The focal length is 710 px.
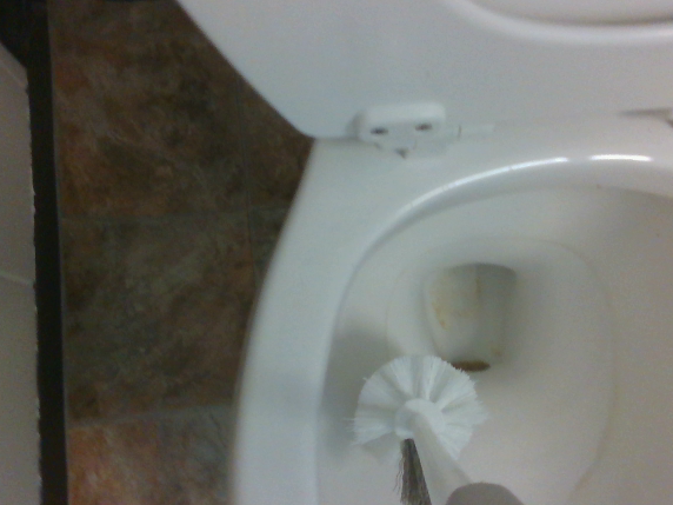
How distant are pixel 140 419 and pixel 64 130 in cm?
29.7

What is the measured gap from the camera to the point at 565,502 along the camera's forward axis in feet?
1.588

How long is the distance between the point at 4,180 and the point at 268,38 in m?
0.497

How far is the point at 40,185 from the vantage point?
0.704m

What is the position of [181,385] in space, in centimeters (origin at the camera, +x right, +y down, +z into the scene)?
(-15.1, 13.0, 69.6)

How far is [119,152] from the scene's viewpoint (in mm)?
720

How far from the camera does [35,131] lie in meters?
0.714

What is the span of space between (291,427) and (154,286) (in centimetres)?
40.4

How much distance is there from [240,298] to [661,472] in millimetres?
403

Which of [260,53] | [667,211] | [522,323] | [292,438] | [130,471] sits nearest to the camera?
[260,53]

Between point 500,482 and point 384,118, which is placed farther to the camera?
point 500,482

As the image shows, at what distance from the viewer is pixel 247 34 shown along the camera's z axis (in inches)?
9.72

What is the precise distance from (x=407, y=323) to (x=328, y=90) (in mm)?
256

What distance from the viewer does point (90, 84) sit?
0.725 m

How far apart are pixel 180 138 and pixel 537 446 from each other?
0.450m

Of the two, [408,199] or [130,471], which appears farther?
[130,471]

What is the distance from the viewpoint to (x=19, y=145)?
69.5 centimetres

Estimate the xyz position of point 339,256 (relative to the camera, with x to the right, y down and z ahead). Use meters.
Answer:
(0.001, 0.002, 0.340)

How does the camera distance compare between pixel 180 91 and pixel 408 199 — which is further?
pixel 180 91

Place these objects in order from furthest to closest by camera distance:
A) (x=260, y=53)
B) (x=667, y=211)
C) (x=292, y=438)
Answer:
1. (x=667, y=211)
2. (x=292, y=438)
3. (x=260, y=53)

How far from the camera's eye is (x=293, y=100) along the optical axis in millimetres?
288

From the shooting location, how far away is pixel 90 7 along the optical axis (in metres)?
0.734

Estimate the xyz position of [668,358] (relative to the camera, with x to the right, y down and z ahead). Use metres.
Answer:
(0.220, 0.070, 0.479)
